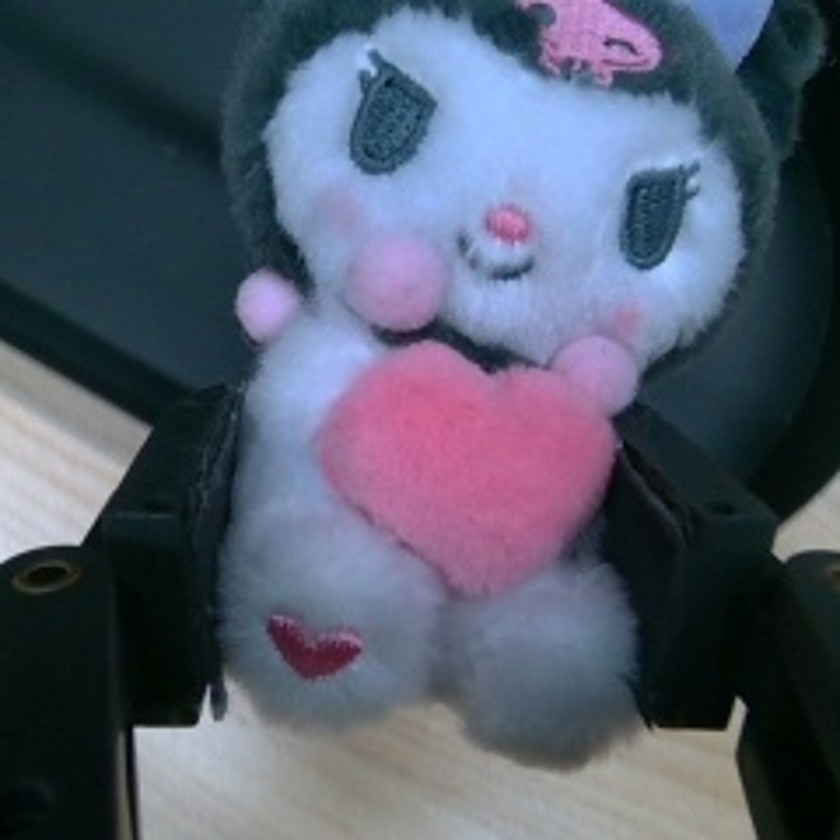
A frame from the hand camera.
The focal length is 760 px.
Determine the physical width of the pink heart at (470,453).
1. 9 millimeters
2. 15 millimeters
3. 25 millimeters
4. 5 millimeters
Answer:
3
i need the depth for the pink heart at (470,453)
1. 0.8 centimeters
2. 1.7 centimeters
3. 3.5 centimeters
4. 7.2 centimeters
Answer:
4
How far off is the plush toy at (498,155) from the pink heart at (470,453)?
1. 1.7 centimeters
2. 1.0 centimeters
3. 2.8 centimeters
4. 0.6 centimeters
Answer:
3
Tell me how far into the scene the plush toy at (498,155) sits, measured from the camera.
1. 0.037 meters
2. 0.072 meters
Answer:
2
